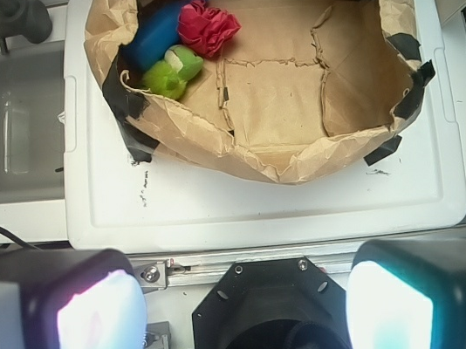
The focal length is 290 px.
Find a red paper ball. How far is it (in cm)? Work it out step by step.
Pixel: (207, 27)
Opposite edges: (181, 9), (225, 41)
Size in pixels = sqrt((225 - 181)^2 + (41 - 9)^2) = 54 px
Actual size: about 4.9 cm
Distance = focal length * actual size / size in pixels = 290 * 4.9 / 54 = 26.3 cm
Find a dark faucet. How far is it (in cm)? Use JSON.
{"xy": [9, 10], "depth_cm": 28.0}
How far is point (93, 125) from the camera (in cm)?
29.9
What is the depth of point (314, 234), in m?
0.283
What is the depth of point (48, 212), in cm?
29.8
